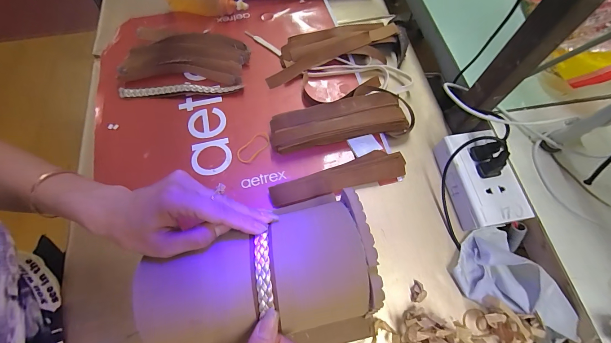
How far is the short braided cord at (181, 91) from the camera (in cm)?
43.3
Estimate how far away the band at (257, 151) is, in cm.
39.8
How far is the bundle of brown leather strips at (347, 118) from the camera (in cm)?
39.2
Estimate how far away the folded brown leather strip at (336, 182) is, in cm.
37.3
